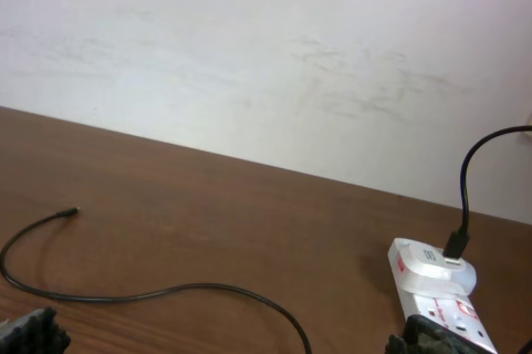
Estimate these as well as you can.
Along the gripper's pointing direction, would the white charger adapter lie beyond a 20 inches advance? True or false?
False.

Which side would I find the white charger adapter on relative to my fingers, left or right?
Right.

